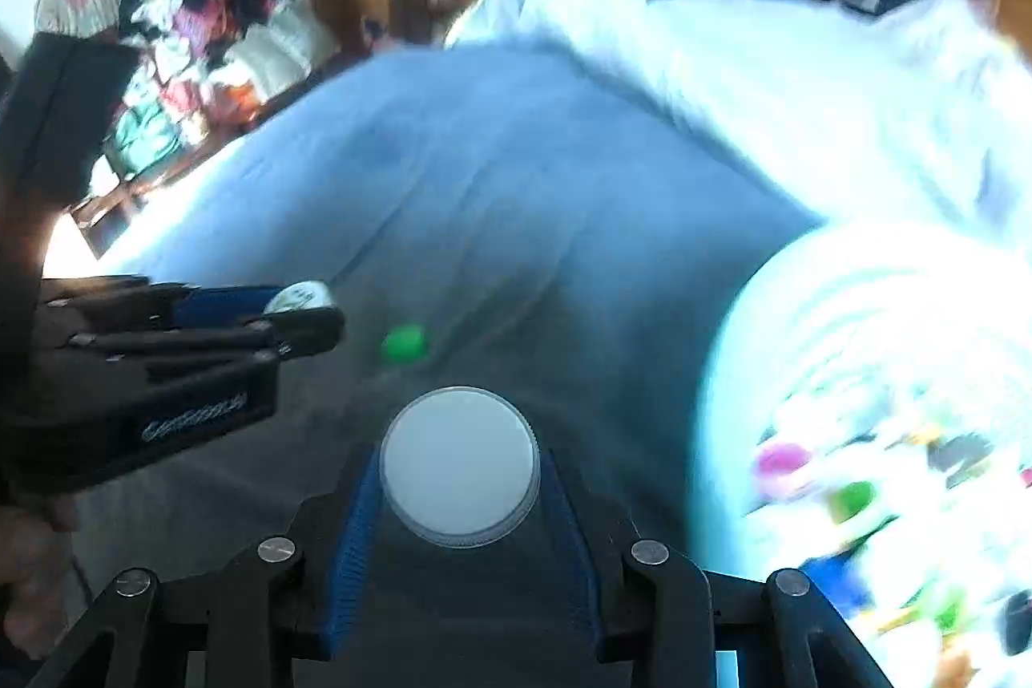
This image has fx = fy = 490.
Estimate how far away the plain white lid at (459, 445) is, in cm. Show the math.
Real span ≈ 4.0 cm
Edge pixels: (459, 386), (459, 547)
Apparent span = 547 - 386 = 161 px
Depth = focal length × real span / apparent span = 490 × 4.0 / 161 = 12.2 cm
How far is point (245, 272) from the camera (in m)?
0.460
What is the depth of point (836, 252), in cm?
19.4
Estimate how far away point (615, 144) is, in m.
0.554
